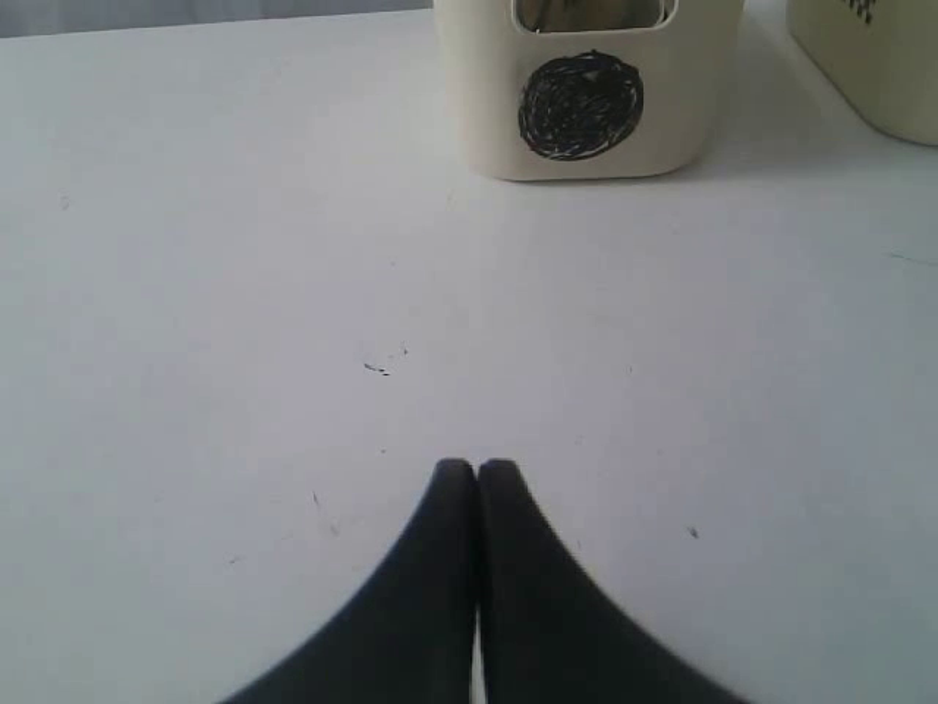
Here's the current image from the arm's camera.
I'd like to know the vertical offset, gripper frame, from my fingers' line to the circle bin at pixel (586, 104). (in cm)
up 4.4
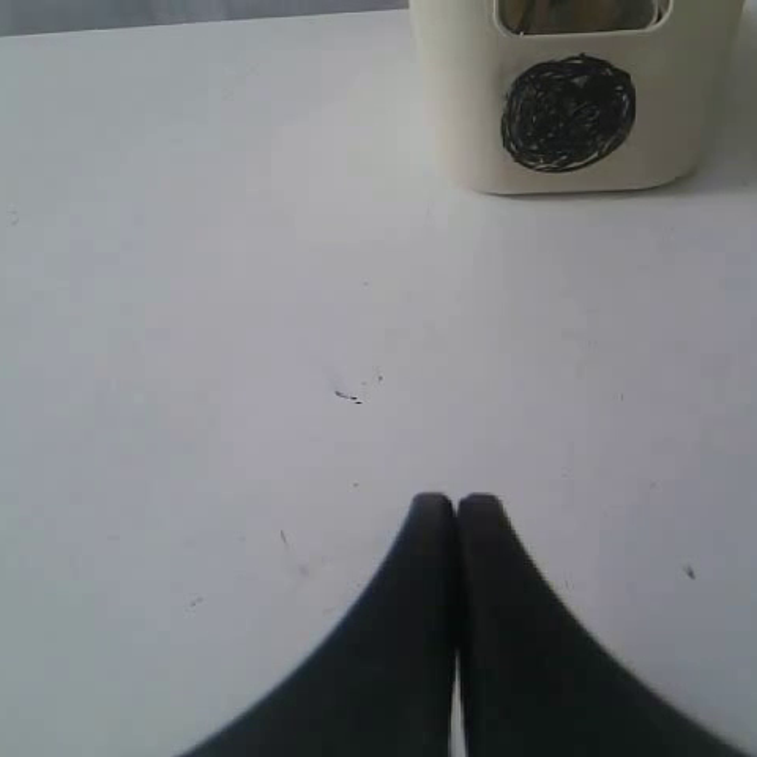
I'd like to know the vertical offset, gripper frame, from my fingers' line to the circle bin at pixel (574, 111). (in cm)
up 4.6
